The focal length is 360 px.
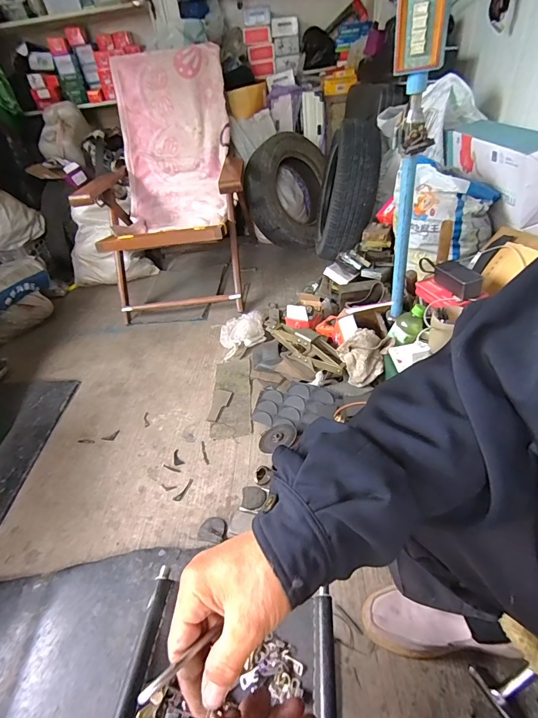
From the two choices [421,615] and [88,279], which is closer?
[421,615]

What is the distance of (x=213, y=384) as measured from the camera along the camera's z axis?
3.718 feet

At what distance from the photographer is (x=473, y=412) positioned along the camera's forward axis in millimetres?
290

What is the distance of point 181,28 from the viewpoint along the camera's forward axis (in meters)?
1.454

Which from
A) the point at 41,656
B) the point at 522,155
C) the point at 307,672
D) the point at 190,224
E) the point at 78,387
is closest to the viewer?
the point at 307,672

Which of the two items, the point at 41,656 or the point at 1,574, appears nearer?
the point at 41,656

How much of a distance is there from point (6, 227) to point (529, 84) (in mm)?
1894

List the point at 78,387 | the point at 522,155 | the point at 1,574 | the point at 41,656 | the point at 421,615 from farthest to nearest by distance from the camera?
the point at 78,387 → the point at 522,155 → the point at 1,574 → the point at 41,656 → the point at 421,615

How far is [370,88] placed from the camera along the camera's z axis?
1.542 meters

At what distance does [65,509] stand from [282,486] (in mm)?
771

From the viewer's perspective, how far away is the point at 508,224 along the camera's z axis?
108.2 cm

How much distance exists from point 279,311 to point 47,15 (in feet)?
5.000

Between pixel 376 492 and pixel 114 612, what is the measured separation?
0.643m

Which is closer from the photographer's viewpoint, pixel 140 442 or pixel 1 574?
pixel 1 574

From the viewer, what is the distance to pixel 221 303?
145.9 cm

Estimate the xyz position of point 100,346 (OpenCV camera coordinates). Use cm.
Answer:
(-62.4, -4.6, 134.3)

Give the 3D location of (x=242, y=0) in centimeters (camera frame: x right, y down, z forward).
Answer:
(-11.3, -152.4, 154.5)

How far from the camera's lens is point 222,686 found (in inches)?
9.58

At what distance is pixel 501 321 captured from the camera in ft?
0.911

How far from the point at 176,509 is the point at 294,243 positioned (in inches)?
52.50

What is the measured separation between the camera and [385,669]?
0.558 meters

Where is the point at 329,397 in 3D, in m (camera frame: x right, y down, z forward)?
(0.156, 0.098, 0.934)

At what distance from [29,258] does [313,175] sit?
1330mm
